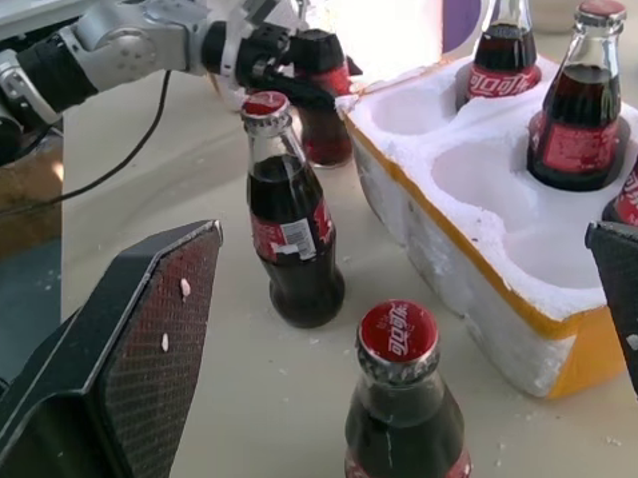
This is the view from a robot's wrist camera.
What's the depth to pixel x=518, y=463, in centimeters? 30.6 centimeters
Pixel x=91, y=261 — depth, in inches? 18.8 inches
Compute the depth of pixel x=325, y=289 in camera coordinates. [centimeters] 37.1 centimeters
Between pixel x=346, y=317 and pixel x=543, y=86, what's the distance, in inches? 9.1 inches
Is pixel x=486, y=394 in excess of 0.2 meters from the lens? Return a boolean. true
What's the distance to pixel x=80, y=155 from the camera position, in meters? 0.610 meters
